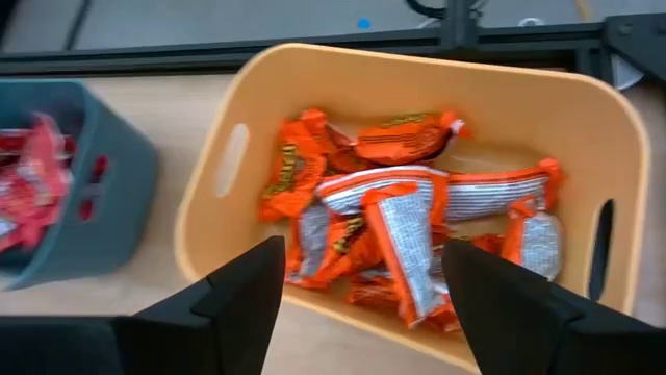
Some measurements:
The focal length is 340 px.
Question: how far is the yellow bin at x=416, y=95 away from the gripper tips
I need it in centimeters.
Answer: 12

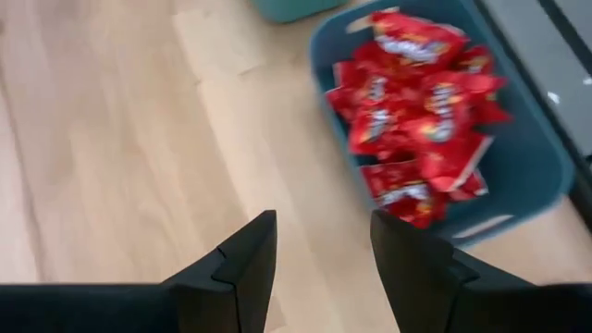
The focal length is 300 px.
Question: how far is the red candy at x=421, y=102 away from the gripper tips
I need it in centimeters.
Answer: 19

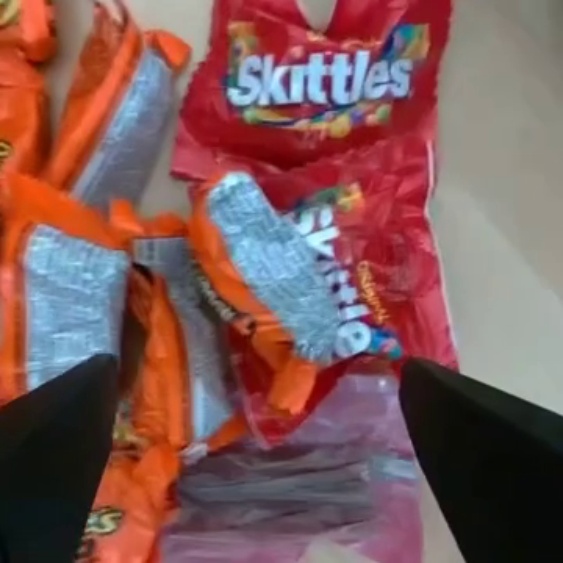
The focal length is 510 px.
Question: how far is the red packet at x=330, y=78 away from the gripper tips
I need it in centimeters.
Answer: 8

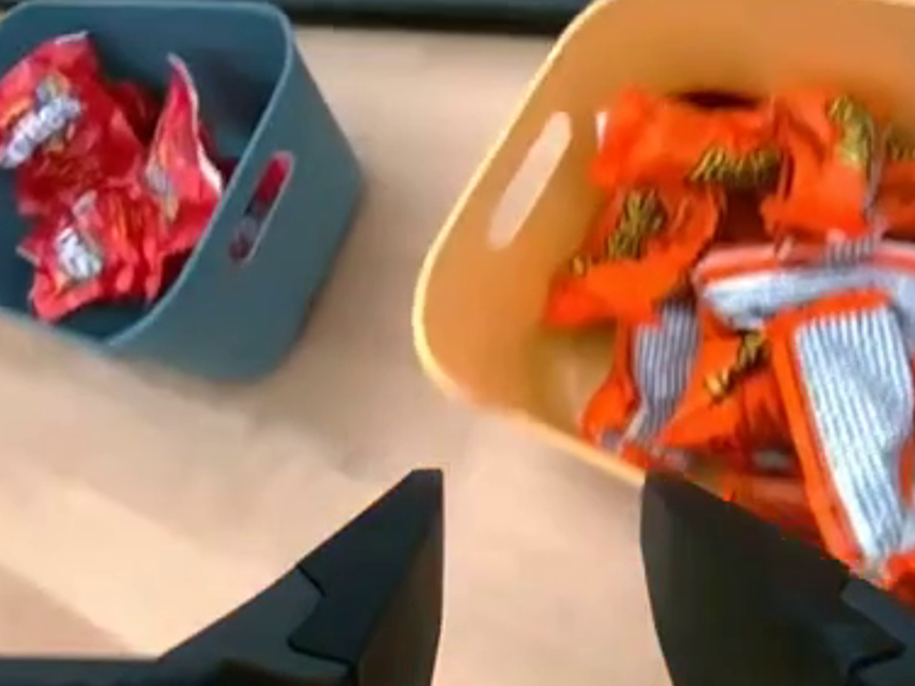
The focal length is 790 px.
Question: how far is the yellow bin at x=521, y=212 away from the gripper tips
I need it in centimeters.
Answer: 15

